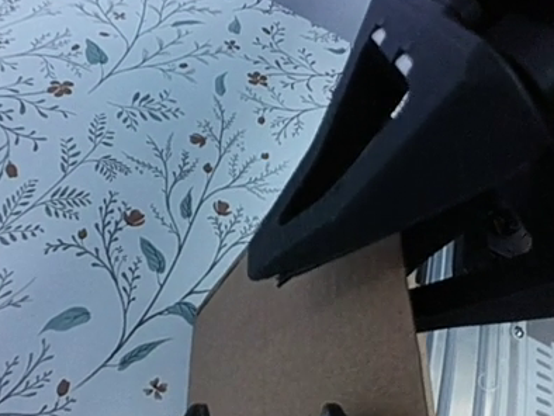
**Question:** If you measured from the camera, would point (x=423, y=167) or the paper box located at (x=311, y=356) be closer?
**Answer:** point (x=423, y=167)

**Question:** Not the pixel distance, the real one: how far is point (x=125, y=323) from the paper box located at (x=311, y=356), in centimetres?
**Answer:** My estimate is 13.7 centimetres.

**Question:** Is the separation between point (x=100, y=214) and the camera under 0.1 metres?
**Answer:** No

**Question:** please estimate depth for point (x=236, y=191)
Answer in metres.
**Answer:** Roughly 0.310 metres from the viewpoint.

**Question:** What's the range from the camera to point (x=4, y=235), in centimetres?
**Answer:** The depth is 22.9 centimetres.

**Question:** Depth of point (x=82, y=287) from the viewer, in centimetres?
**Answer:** Roughly 23.2 centimetres.

